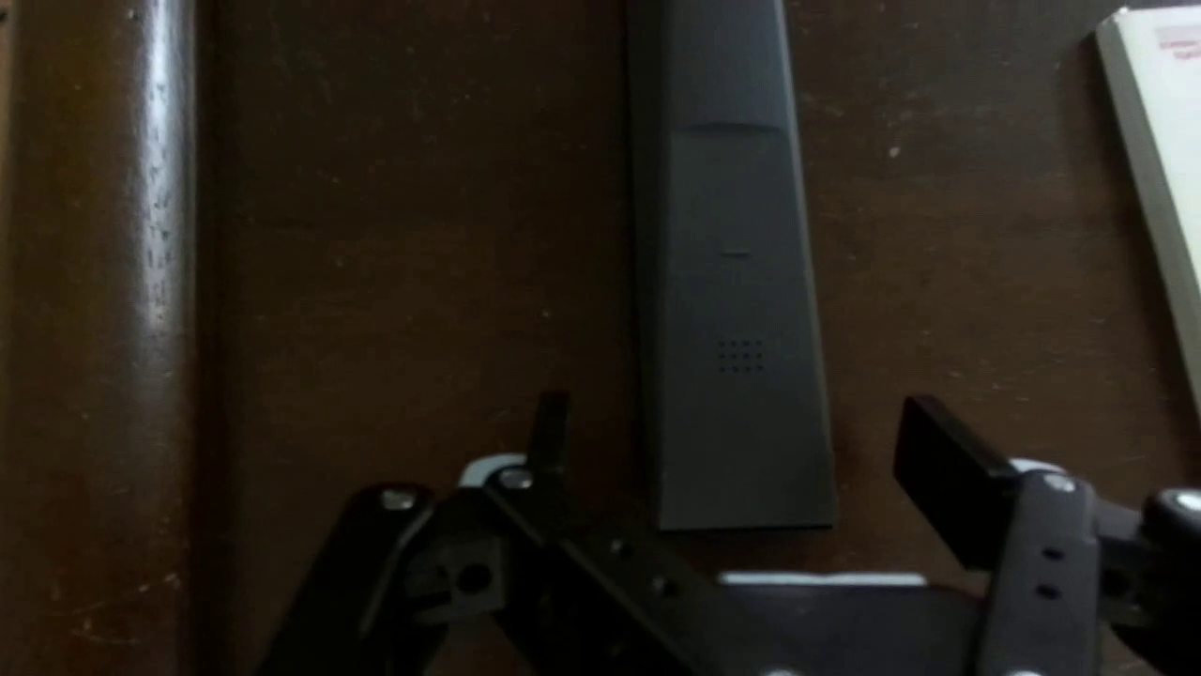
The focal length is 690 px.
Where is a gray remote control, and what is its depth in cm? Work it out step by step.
Position in the image: (736, 282)
Opposite edges: (636, 271), (810, 256)
Apparent size = √((810 - 636)² + (271 - 256)²) = 175 px
Real size ≈ 4.4 cm
Depth = focal length × real size / apparent size = 690 × 4.4 / 175 = 17.3 cm
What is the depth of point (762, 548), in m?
0.17
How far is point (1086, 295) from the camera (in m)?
0.20
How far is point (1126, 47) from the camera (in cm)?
20.3
